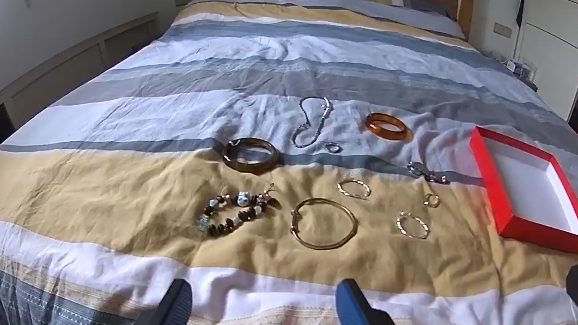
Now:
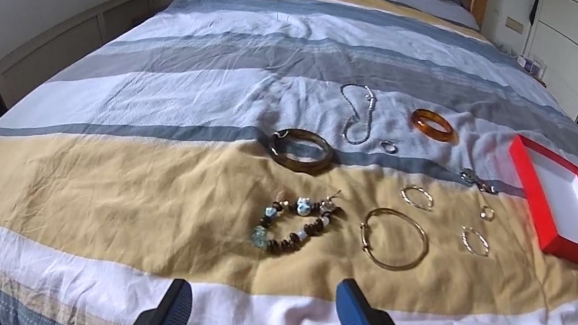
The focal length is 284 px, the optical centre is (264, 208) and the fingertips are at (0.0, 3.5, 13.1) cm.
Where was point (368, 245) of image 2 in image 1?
[295, 228]
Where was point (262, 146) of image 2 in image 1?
[216, 153]
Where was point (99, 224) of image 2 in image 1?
[83, 217]
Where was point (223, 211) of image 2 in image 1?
[176, 204]
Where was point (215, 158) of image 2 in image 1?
[178, 164]
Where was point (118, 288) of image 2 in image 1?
[91, 261]
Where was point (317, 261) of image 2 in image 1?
[243, 240]
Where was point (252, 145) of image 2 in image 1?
[208, 152]
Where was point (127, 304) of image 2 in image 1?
[94, 272]
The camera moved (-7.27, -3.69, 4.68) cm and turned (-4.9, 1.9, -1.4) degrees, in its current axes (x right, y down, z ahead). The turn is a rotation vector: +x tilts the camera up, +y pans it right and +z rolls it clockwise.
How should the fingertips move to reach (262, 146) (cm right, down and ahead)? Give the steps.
In image 1: (216, 153)
Lens distortion: small
With the camera's turn undone = (216, 153) rotated by (4.9, -1.9, 1.4) degrees = (207, 126)
Disparity in x = 207 - 262 = -55 px
Pixels from centre = 207 - 264 = -57 px
Depth = (focal length * move right - pixels from centre * move ahead) / disparity = (284 * (-7.27) - (-57) * 4.68) / (-55) = (-2064.68 - (-266.76)) / (-55) = -1797.92 / (-55) = 32.7 cm
Right of the camera = (x - centre x) * depth / focal length = (262 - 264) * 32.7 / 284 = -0.2 cm
Down from the camera = (y - centre y) * depth / focal length = (146 - 208) * 32.7 / 284 = -7.1 cm
Offset = (right, down, depth) - fingertips = (-0.2, -7.1, 32.7) - (0.0, 3.5, 13.1) = (-0.2, -10.6, 19.6) cm
Is that point where the fingertips would close? no
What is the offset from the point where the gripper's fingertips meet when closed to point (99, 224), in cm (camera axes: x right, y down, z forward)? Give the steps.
In image 1: (83, 217)
Lens distortion: noticeable, but triangulation still works here
With the camera's turn undone = (83, 217) rotated by (4.9, -1.9, 1.4) degrees = (69, 188)
Disparity in y = 188 - 224 = -36 px
Pixels from centre = 188 - 208 = -20 px
Depth = (focal length * move down - pixels from centre * move ahead) / disparity = (284 * (-3.69) - (-20) * 4.68) / (-36) = (-1047.96 - (-93.6)) / (-36) = -954.36 / (-36) = 26.5 cm
Right of the camera ≈ -17.5 cm
Down from the camera ≈ 1.7 cm
Offset = (right, down, depth) - fingertips = (-17.5, 1.7, 26.5) - (0.0, 3.5, 13.1) = (-17.5, -1.8, 13.4) cm
Is that point where the fingertips would close? no
